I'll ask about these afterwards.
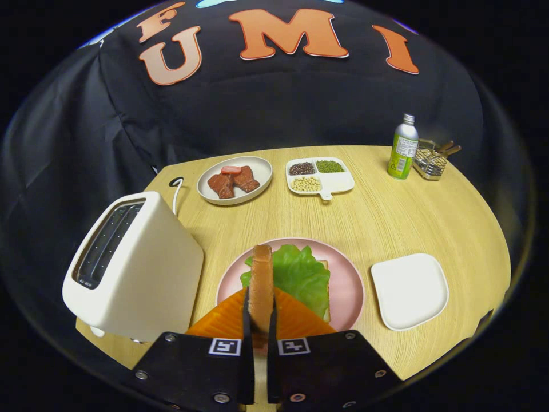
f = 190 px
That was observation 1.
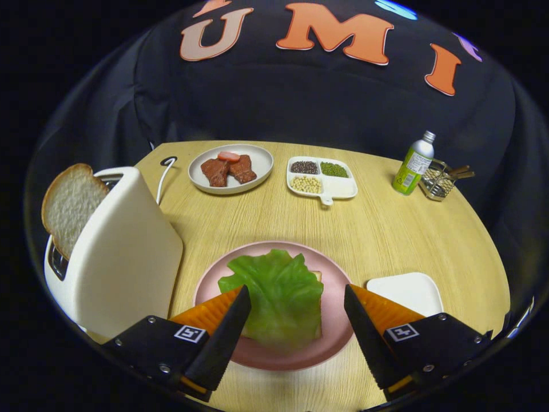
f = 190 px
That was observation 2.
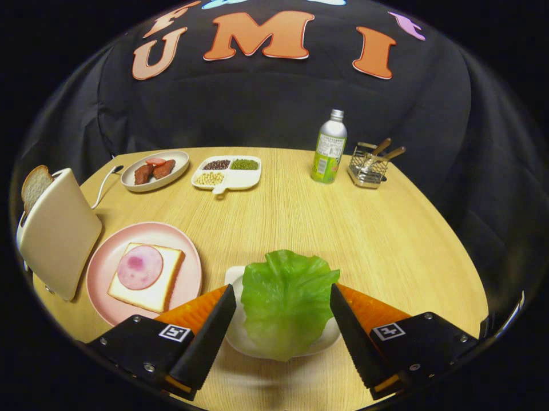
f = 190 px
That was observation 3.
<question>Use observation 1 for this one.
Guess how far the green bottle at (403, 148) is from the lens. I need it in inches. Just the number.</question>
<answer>14.4</answer>
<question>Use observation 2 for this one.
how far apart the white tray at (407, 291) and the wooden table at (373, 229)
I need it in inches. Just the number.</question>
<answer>6.1</answer>
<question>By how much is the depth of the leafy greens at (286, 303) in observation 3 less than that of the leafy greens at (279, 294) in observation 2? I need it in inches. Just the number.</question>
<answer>1.4</answer>
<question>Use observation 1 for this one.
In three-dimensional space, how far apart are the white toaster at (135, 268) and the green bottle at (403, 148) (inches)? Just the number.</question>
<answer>22.5</answer>
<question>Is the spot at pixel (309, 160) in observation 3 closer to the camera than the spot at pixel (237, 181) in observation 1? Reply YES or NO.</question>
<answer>NO</answer>
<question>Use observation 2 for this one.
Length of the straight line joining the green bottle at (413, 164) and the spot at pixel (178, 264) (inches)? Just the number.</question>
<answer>21.1</answer>
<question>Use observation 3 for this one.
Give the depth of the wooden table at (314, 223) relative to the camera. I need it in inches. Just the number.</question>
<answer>13.6</answer>
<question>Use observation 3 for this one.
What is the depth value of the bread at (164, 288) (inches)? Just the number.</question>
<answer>7.4</answer>
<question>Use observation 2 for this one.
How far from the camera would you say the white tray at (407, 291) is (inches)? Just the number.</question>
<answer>8.3</answer>
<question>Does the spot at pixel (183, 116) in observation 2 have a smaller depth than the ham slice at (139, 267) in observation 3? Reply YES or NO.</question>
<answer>NO</answer>
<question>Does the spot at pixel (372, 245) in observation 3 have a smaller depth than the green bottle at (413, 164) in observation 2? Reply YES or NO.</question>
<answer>YES</answer>
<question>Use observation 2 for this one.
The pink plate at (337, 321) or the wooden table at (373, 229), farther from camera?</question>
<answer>wooden table</answer>
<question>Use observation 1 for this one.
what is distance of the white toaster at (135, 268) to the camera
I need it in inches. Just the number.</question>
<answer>5.6</answer>
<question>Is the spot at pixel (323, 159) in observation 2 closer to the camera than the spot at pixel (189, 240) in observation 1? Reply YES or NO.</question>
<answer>NO</answer>
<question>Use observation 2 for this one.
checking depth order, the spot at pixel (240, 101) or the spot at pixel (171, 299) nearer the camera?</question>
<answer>spot at pixel (171, 299)</answer>
